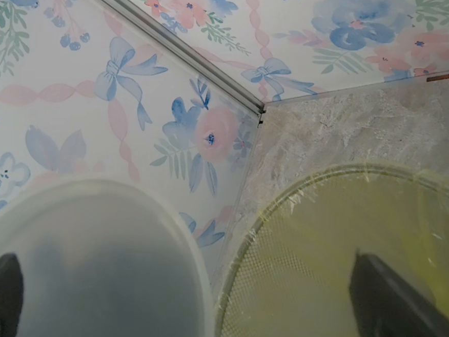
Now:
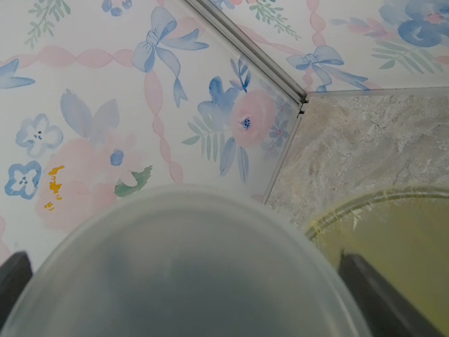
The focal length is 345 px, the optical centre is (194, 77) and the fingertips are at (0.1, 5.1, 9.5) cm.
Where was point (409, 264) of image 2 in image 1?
[341, 235]
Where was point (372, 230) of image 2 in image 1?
[307, 211]
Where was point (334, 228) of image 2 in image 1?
[276, 214]
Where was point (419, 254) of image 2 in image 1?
[344, 224]
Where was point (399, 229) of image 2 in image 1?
[326, 206]
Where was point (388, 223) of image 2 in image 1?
[318, 202]
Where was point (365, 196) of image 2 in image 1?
[298, 183]
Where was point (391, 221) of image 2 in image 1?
[320, 200]
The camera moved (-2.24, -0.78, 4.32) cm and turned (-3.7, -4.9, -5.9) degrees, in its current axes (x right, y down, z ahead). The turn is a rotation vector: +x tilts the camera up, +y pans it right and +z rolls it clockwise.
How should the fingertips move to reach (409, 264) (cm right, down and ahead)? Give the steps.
Same point in image 1: (341, 235)
Lens distortion: small
Corrected for the turn = (341, 235) rotated by (3.7, 4.9, 5.9) degrees = (356, 230)
Parallax in x = 356 − 409 = -53 px
Pixels from centre = 356 − 194 = 162 px
Depth = (focal length × move right − pixels from centre × move ahead) ÷ parallax = (345 × (-2.24) − 162 × 4.32) ÷ (-53) = (-772.8 − 699.84) ÷ (-53) = -1472.64 ÷ (-53) = 27.8 cm
Right of the camera ≈ 17.5 cm
Down from the camera ≈ 14.2 cm
From the fingertips = (right, down, depth) − fingertips = (17.5, 14.2, 27.8) − (0.1, 5.1, 9.5) = (17.4, 9.1, 18.3) cm
Between the fingers? no
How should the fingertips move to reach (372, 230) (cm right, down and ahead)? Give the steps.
Same point in image 1: (307, 211)
Lens distortion: small
Corrected for the turn = (307, 211) rotated by (3.7, 4.9, 5.9) degrees = (324, 202)
Parallax in x = 324 − 372 = -48 px
Pixels from centre = 324 − 194 = 130 px
Depth = (focal length × move right − pixels from centre × move ahead) ÷ parallax = (345 × (-2.24) − 130 × 4.32) ÷ (-48) = (-772.8 − 561.6) ÷ (-48) = -1334.4 ÷ (-48) = 27.8 cm
Right of the camera ≈ 14.4 cm
Down from the camera ≈ 11.6 cm
From the fingertips = (right, down, depth) − fingertips = (14.4, 11.6, 27.8) − (0.1, 5.1, 9.5) = (14.3, 6.5, 18.3) cm
Between the fingers? no
